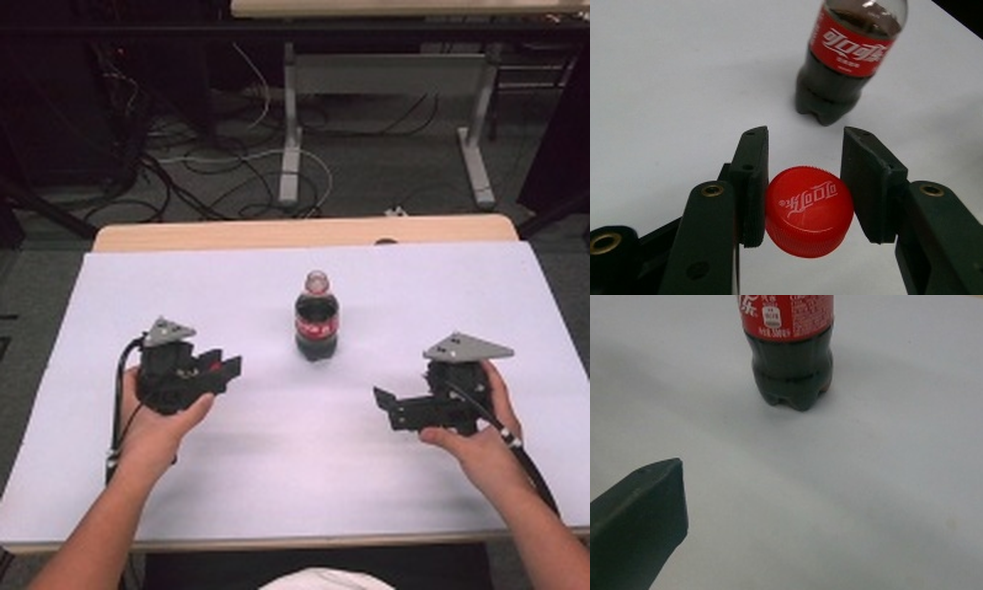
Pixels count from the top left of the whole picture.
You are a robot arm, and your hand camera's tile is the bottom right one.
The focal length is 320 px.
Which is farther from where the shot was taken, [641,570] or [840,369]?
[840,369]

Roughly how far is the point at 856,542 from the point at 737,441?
11.3 centimetres

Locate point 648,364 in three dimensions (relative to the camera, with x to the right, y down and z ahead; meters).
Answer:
(-0.132, -0.075, 0.314)

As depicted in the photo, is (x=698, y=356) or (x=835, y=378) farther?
(x=698, y=356)

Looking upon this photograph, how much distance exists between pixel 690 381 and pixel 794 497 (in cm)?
15.5

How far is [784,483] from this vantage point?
20.9cm

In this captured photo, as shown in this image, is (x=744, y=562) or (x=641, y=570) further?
(x=744, y=562)

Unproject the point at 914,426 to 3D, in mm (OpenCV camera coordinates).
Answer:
(94, -12, 226)

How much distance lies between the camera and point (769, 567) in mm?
175

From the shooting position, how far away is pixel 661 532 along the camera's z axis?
0.253 ft

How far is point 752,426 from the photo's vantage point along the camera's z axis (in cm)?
24.5

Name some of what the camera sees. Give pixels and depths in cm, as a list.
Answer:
- bottle (790, 339): 20.0 cm

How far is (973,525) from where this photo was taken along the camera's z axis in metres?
0.174

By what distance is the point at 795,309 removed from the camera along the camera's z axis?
0.187 m

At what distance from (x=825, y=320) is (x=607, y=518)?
0.176 metres

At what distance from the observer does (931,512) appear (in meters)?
0.182

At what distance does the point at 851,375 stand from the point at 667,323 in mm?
223

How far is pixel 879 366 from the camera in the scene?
10.77 inches
